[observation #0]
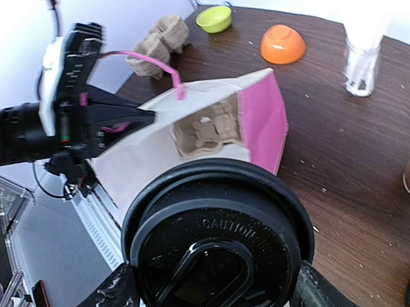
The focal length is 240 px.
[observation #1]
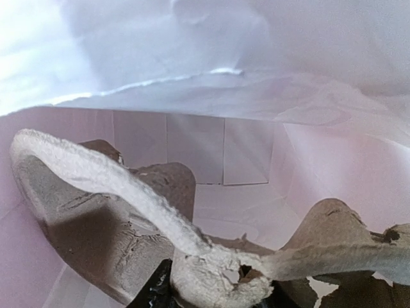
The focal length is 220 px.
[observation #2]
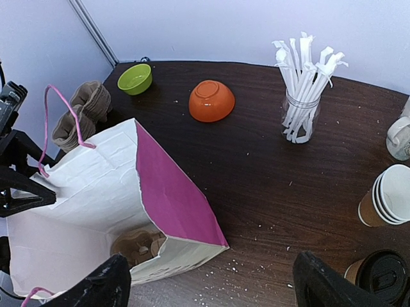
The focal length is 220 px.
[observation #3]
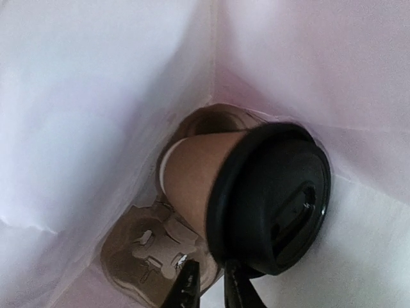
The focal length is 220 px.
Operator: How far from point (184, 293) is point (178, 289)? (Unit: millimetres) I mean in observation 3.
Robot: 3 mm
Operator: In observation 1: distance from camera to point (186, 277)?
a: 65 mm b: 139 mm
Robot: a: 65 mm
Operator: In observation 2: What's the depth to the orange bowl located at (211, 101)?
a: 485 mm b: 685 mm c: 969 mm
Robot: a: 485 mm
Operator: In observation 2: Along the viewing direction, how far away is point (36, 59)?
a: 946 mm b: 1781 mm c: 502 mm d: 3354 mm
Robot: c: 502 mm
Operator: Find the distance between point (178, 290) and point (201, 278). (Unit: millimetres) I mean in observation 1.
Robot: 11 mm
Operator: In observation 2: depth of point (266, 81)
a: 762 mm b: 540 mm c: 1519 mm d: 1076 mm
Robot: b: 540 mm
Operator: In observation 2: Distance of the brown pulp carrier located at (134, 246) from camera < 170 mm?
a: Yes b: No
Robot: b: No
